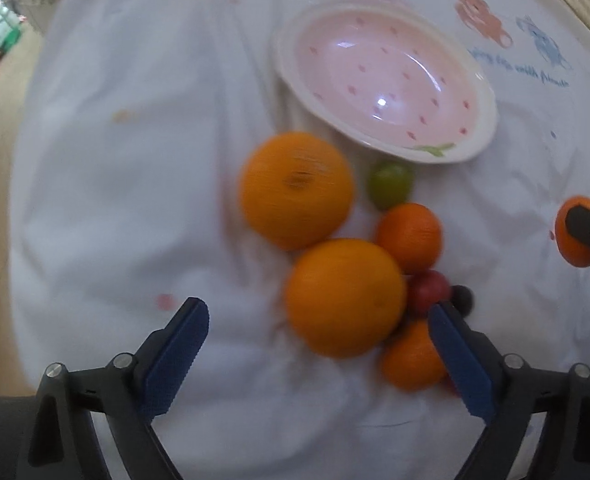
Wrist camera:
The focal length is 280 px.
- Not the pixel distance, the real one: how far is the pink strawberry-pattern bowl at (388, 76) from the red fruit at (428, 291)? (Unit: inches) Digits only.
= 7.3
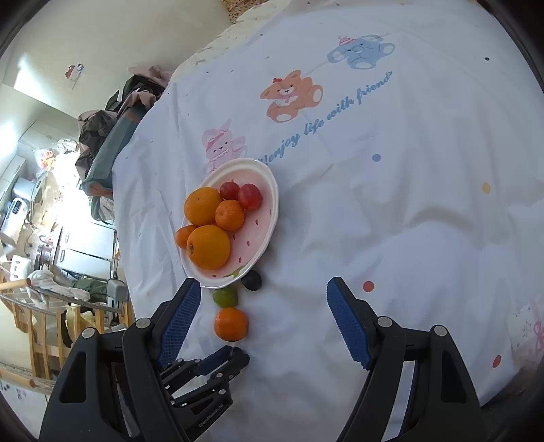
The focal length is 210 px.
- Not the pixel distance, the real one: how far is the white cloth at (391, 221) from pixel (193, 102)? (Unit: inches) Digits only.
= 23.3
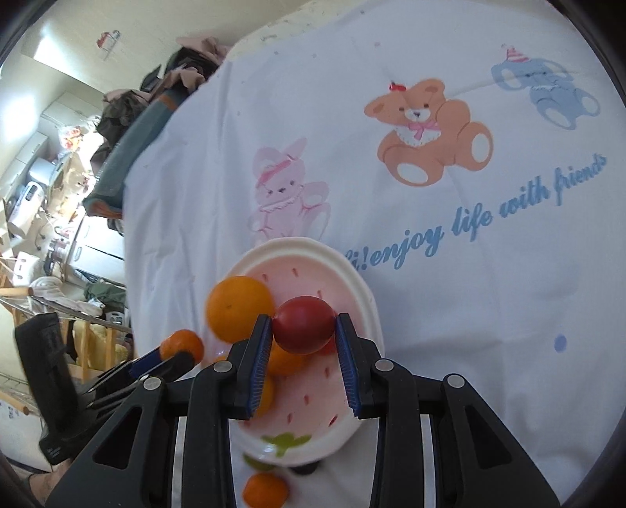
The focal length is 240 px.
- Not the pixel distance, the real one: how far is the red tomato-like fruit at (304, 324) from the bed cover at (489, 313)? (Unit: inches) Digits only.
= 4.4
